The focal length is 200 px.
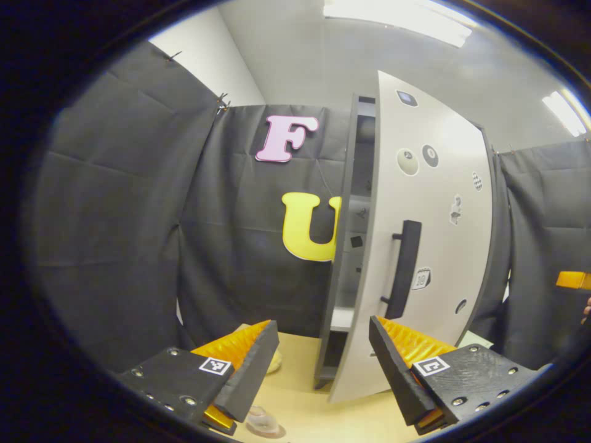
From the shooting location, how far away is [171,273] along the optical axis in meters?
0.781

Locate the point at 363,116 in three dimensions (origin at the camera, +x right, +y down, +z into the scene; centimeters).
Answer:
(16.3, -31.1, 41.8)

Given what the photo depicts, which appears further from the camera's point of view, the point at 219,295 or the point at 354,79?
the point at 354,79

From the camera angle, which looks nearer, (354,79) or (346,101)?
(354,79)

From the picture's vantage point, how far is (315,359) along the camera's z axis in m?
0.612

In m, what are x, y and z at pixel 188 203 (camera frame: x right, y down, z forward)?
(-0.556, -0.105, 0.899)

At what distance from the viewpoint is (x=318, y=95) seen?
6.422ft

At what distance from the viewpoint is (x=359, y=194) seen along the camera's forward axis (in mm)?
675

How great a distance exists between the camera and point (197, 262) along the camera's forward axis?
864mm

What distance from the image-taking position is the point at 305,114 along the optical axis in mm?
958

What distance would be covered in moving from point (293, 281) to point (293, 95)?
95.91 inches

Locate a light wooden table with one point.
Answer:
(312, 412)

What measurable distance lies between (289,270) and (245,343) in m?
0.734

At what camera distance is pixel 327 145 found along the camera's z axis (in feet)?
3.005

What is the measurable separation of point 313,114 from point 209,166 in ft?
2.129

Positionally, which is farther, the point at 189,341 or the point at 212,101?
the point at 212,101

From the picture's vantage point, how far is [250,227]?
2.868 ft

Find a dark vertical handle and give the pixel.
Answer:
(403, 269)

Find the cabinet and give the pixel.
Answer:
(355,245)

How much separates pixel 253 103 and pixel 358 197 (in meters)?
2.077
